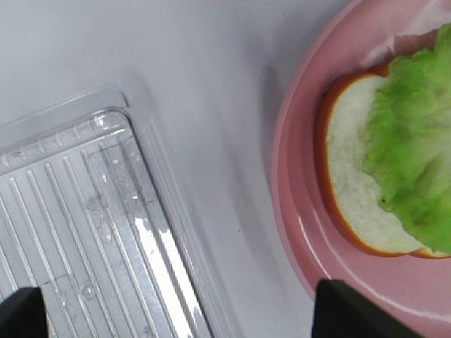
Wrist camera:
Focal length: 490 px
| the lettuce vertical misalignment, end effector frame | 15 millimeters up |
| fingertip-to-pink plate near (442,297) lateral offset | 146 millimeters right |
| finger-to-bread slice near (350,192) gap | 156 millimeters |
| the lettuce offset from gripper (L/R) | 123 millimeters right |
